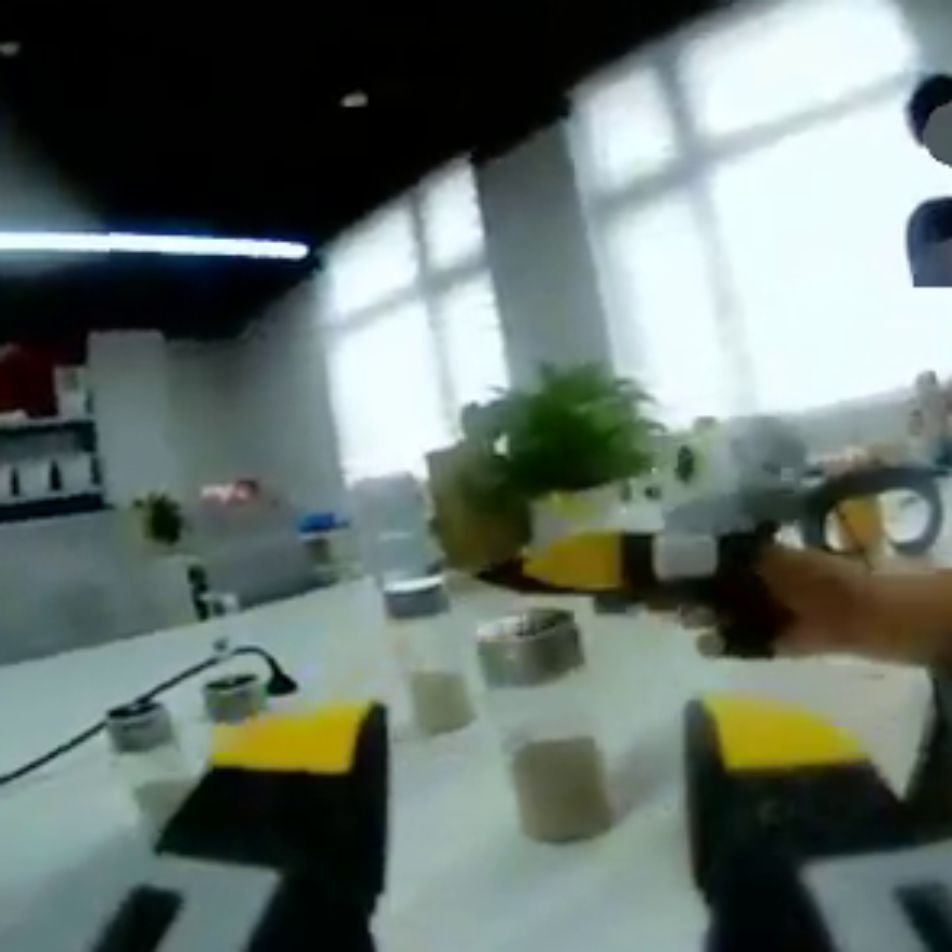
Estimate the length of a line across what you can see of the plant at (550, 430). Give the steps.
Actual span ≈ 29.9 cm
Opposite edges: (489, 443), (651, 411)
Span in pixels = √((651 − 489)² + (443 − 411)²) = 165 px
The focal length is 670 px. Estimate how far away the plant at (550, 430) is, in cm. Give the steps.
Depth = focal length × actual span / span in pixels = 670 × 29.9 / 165 = 121.4 cm
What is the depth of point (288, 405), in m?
4.951
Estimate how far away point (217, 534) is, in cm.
224.2
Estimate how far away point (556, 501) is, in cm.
112.2
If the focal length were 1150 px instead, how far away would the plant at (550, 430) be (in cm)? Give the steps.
Depth = focal length × actual span / span in pixels = 1150 × 29.9 / 165 = 208.4 cm
